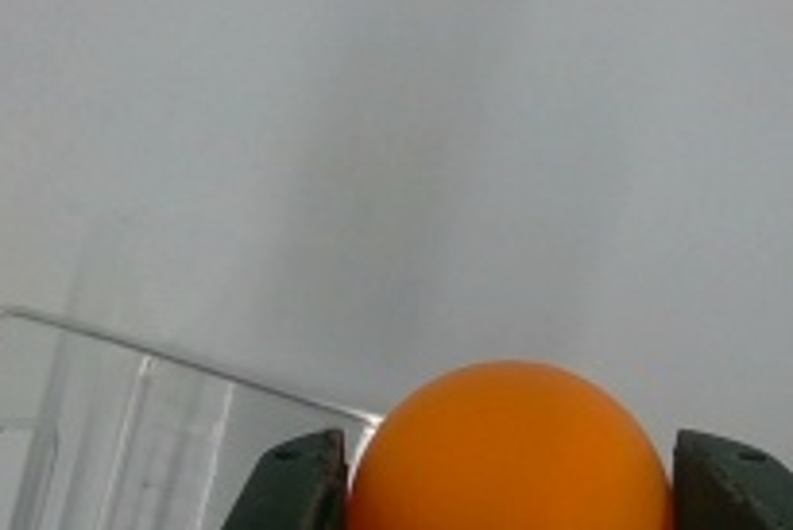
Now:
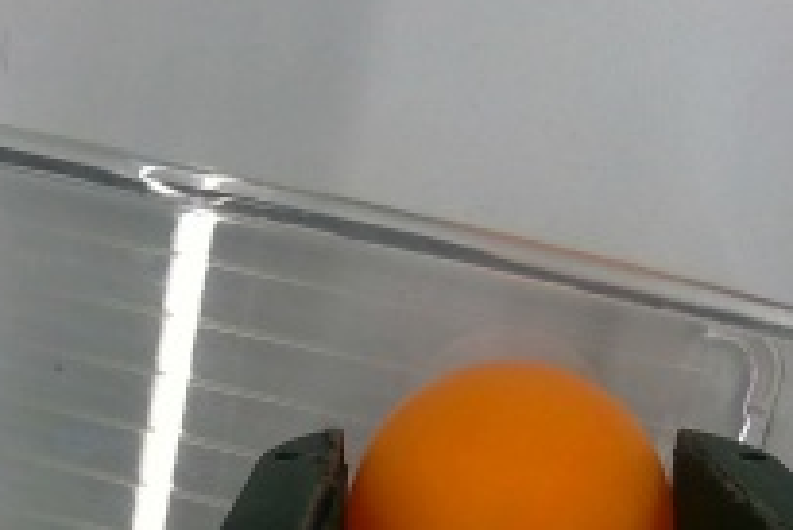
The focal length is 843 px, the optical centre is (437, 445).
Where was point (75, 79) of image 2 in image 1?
hidden
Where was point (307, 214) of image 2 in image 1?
hidden
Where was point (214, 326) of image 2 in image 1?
hidden
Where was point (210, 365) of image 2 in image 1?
out of view
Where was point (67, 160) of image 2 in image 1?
hidden
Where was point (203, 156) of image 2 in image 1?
hidden
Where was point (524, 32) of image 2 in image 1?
[720, 388]
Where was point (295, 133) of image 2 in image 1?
hidden
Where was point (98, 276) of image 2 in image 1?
hidden
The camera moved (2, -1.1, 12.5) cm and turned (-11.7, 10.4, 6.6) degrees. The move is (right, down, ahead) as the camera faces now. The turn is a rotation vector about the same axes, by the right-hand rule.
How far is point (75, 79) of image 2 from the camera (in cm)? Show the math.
Match in image 1: hidden, so can't triangulate
Depth ~ 14.6 cm
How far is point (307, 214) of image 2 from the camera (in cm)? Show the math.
Match in image 1: hidden, so can't triangulate
Depth ~ 14.7 cm
